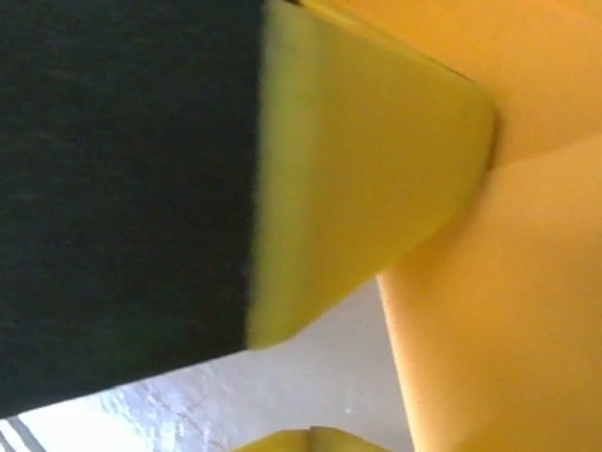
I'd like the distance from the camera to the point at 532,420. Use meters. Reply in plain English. The distance from the camera to the point at 532,420 comes out to 0.091 metres.
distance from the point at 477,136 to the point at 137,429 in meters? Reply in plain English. A straight line from the point at 477,136 to the point at 137,429 would be 0.131 metres long.
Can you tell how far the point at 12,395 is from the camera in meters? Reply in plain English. The distance from the camera to the point at 12,395 is 0.068 metres.
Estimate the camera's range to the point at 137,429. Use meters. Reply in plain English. The depth at the point at 137,429 is 0.172 metres.
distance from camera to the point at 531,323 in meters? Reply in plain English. In camera coordinates, the point at 531,323 has a depth of 0.088 metres.
